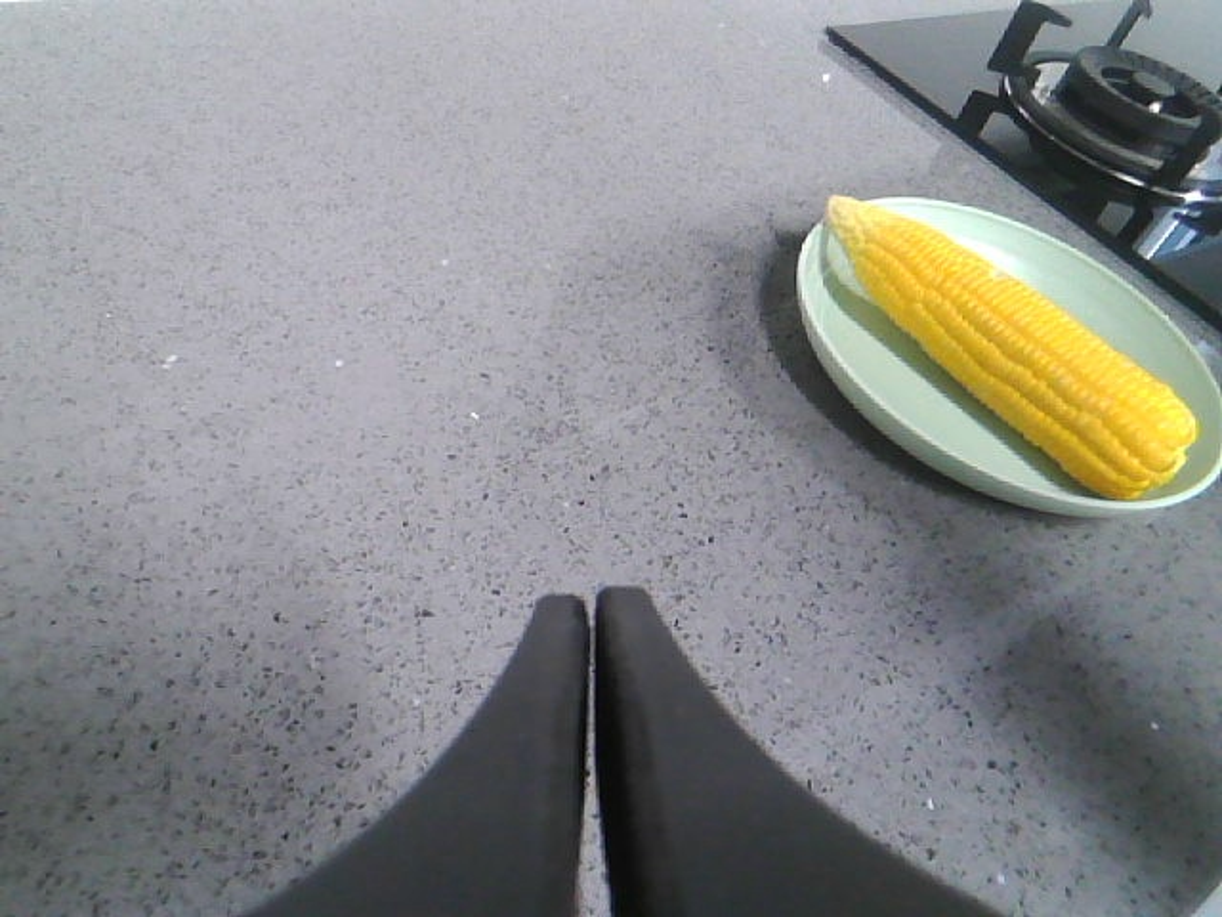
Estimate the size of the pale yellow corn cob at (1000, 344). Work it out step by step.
True size ≈ 17.6 cm
Edge pixels: (826, 218), (1176, 471)
Size in pixels = √((1176 - 826)² + (471 - 218)²) = 432 px
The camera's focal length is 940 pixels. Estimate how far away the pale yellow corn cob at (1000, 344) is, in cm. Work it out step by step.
Depth = focal length · true size / size in pixels = 940 · 17.6 / 432 = 38.3 cm
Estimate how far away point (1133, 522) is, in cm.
39.2
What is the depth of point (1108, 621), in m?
0.353
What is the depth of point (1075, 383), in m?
0.373
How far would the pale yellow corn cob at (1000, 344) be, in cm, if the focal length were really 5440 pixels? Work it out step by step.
Depth = focal length · true size / size in pixels = 5440 · 17.6 / 432 = 221.6 cm
